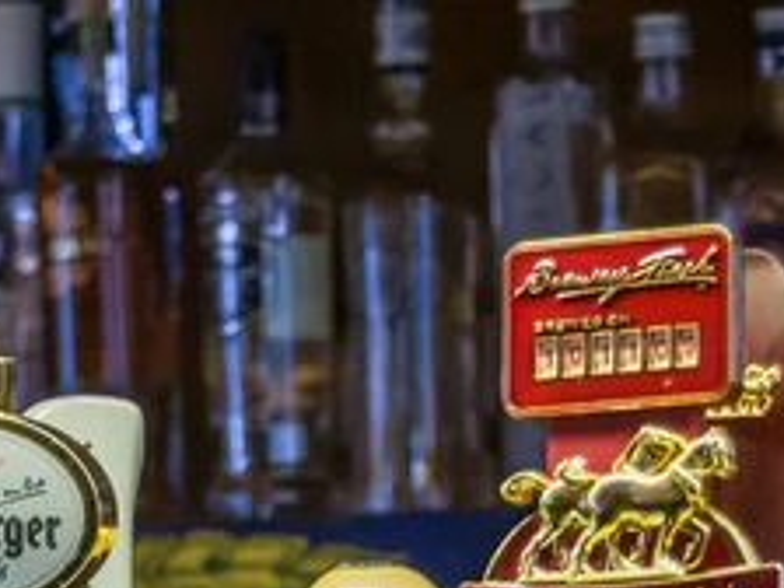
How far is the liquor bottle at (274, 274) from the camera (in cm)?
216.6
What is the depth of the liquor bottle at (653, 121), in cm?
212.3
